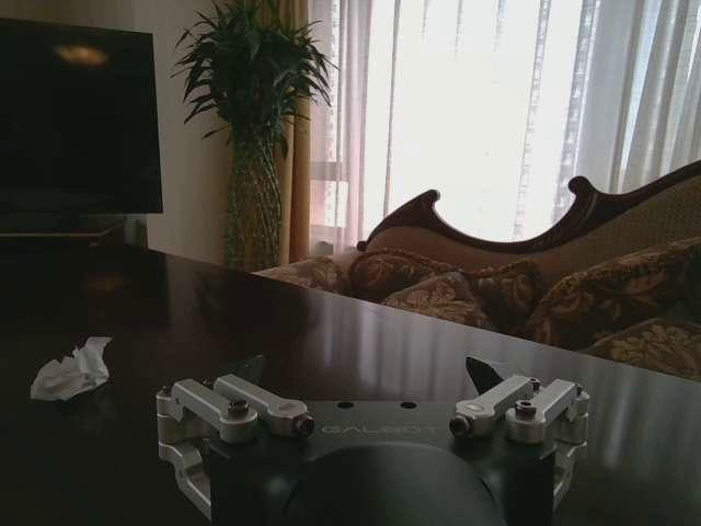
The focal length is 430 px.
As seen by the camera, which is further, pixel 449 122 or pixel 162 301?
pixel 449 122

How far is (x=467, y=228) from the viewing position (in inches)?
87.83

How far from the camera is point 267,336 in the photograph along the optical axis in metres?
0.431

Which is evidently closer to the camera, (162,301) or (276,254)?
(162,301)

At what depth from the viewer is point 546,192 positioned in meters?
2.004

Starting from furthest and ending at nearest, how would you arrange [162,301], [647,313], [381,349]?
[647,313] → [162,301] → [381,349]

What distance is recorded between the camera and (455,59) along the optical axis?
7.037ft

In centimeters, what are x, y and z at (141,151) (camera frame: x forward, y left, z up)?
(222.2, 107.1, 59.6)

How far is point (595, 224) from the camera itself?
1.414 m

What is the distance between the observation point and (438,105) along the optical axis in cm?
223.3

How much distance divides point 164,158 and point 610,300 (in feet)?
7.834

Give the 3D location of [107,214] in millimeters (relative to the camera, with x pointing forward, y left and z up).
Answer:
(2251, 1265, 273)

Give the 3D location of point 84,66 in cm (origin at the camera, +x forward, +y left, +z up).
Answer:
(204.1, 126.2, 96.2)

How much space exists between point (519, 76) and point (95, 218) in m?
2.301

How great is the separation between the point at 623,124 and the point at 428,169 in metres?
0.897

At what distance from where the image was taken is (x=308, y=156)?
2722 millimetres

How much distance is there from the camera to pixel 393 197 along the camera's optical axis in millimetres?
2466

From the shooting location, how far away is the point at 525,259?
4.874 ft

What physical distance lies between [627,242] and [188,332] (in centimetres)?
136.7

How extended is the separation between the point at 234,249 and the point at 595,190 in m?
1.608

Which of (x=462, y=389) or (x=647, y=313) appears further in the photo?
(x=647, y=313)

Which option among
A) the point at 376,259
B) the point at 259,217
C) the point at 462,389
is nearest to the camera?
the point at 462,389

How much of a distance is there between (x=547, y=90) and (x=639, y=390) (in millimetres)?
1951
